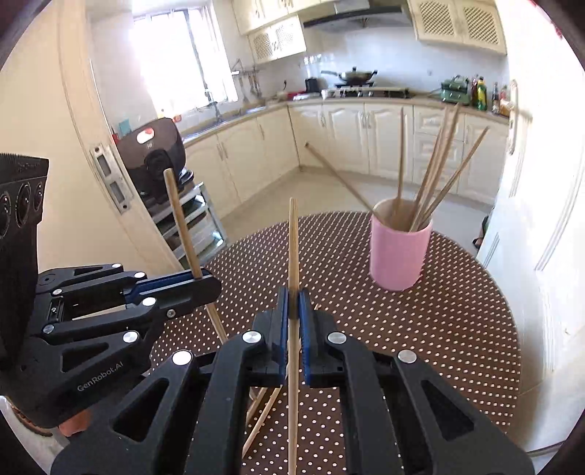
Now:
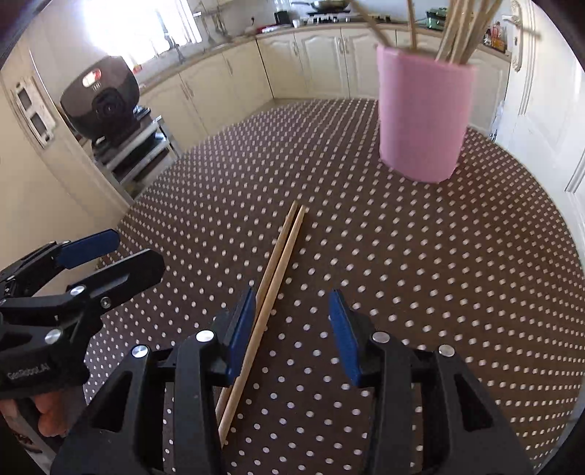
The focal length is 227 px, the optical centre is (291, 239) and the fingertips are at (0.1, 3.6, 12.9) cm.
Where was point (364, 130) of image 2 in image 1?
[358, 245]
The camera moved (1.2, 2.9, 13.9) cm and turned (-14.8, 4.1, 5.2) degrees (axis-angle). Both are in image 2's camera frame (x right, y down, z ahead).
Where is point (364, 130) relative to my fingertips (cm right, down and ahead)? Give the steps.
Match in image 1: (358, 245)
Lens distortion: too large to triangulate
Depth ≈ 20.5 cm
Right of the camera ≈ 7.5 cm
Down from the camera ≈ -11.1 cm
From the fingertips = (right, down, depth) − fingertips = (7.5, -11.1, 20.5) − (0.1, 3.6, 12.9) = (7.4, -14.7, 7.6) cm
If I closed now, would that point be between the fingertips? no
